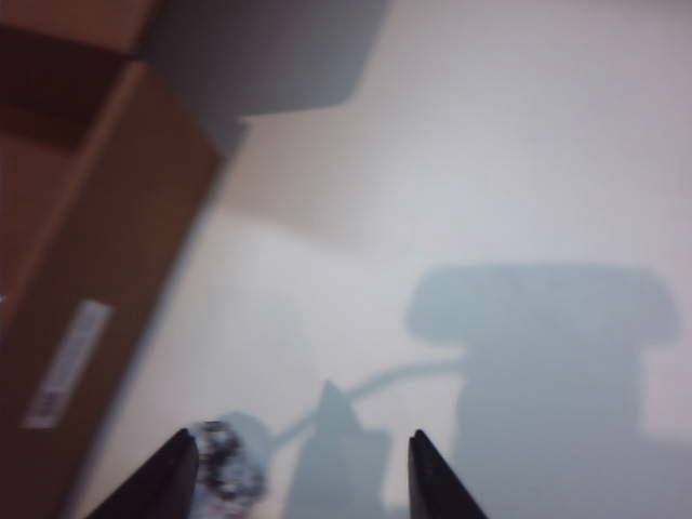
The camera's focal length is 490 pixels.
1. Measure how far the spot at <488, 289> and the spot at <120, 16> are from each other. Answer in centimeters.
15.5 centimeters
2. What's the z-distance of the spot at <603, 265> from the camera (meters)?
0.171 meters
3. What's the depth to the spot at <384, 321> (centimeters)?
17.9 centimeters
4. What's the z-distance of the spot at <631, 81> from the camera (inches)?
7.5 inches
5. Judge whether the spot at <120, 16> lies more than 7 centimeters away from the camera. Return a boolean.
true
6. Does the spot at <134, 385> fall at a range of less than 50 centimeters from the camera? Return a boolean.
true
